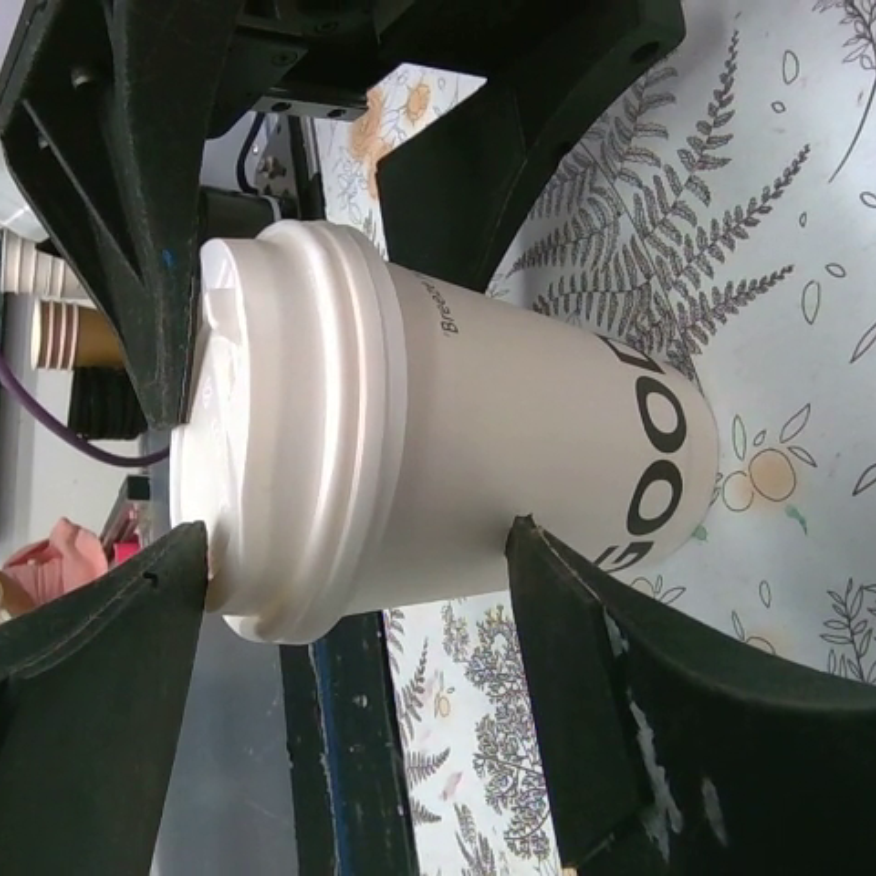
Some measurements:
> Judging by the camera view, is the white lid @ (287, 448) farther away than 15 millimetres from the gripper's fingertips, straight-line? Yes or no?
Yes
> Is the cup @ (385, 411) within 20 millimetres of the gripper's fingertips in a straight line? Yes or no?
No
